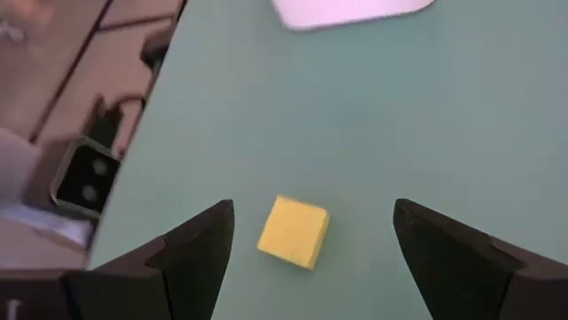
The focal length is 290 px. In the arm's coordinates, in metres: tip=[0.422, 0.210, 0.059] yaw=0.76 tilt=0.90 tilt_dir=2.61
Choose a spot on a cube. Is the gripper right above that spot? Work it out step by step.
Cube: pixel (290, 240)
Where the gripper would land: (338, 243)
Gap right in the image ≈ -0.023 m
Gap up in the image ≈ -0.001 m
Image right, in the arm's axes = (cos(yaw), sin(yaw)) = (cos(0.76), sin(0.76)) = (0.725, 0.689)
Image up, in the arm's axes = (-sin(yaw), cos(yaw)) = (-0.689, 0.725)
Move = gap right × image right + gap up × image up = -0.023 × (0.725, 0.689) + (-0.001) × (-0.689, 0.725) = (-0.016, -0.017) m
Target = tip + move = (0.422, 0.210) + (-0.016, -0.017) = (0.406, 0.193) m
Length of the move = √((-0.016)² + (-0.017)²) = 0.023 m
Lined up (within 0.02 m)? 0.023 ≥ 0.02, so no
